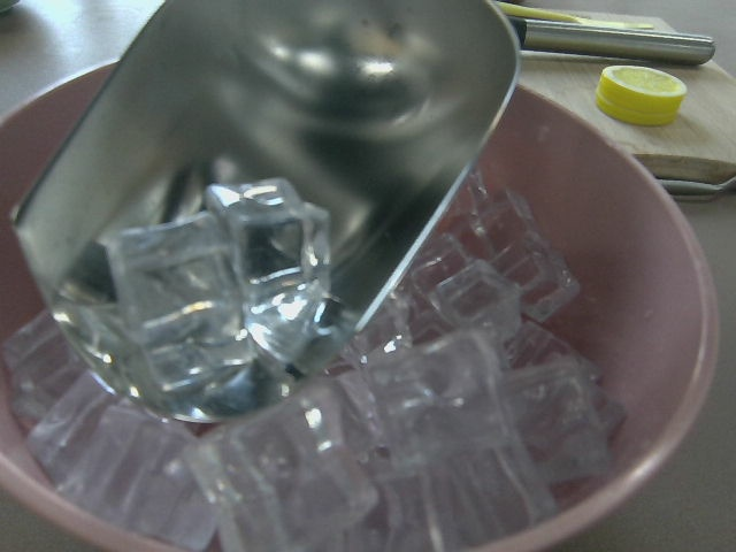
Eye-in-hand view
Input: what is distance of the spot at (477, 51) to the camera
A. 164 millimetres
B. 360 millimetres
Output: A
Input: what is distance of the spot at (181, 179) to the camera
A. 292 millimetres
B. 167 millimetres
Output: B
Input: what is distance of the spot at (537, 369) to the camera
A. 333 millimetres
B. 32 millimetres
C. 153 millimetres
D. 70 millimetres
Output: C
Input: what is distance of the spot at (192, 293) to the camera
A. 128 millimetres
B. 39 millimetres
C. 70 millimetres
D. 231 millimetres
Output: A
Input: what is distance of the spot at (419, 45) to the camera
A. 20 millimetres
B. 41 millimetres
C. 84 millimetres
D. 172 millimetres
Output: D
